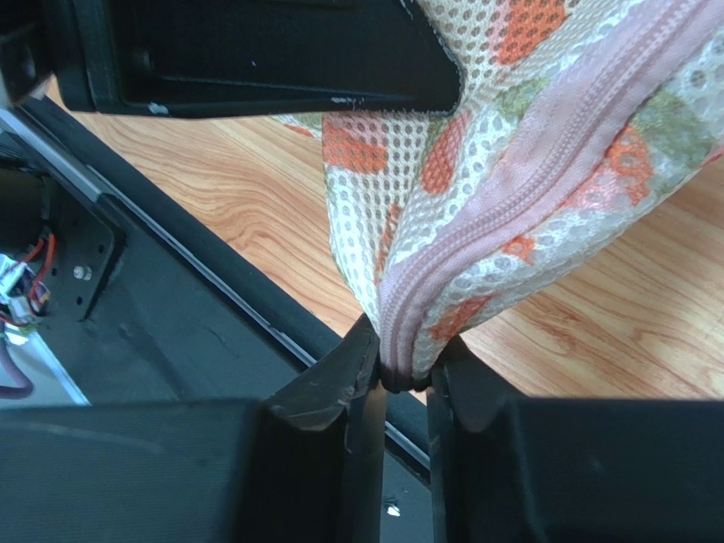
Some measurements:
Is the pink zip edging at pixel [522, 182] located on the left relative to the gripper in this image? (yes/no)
No.
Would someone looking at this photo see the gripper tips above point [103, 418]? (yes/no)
Yes.
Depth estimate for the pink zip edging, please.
Maybe 3.6 inches.
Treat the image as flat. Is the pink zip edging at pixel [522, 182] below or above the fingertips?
In the image, the pink zip edging at pixel [522, 182] is above the fingertips.
